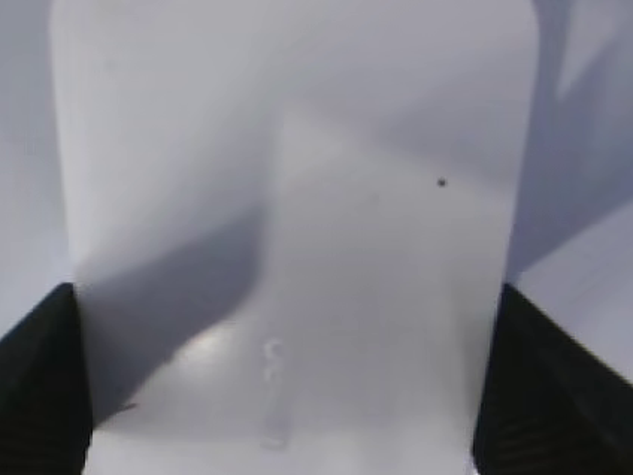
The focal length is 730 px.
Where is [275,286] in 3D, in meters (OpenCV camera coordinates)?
(-0.006, 0.007, 0.109)

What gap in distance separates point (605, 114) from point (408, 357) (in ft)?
0.184

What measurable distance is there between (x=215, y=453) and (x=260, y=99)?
0.201 feet

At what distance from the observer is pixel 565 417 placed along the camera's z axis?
0.272 ft

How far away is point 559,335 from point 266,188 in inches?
1.71

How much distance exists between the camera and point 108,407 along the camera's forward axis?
12.0 cm

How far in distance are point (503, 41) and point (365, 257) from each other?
3.5 cm

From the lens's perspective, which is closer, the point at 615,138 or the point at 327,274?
the point at 327,274

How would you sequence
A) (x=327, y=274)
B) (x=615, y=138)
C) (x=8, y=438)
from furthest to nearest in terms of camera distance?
(x=615, y=138)
(x=327, y=274)
(x=8, y=438)

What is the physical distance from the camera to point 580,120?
0.427 ft

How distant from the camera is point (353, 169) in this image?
0.101 meters

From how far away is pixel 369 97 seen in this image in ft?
0.320

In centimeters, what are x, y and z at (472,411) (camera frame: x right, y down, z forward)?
(2.3, 2.6, 11.4)

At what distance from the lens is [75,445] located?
0.105m

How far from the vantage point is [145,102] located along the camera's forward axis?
0.323 ft

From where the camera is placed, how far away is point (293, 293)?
0.360 ft

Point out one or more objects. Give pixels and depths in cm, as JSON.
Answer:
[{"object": "eraser", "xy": [284, 111], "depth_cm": 9.9}]

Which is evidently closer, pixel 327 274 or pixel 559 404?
pixel 559 404
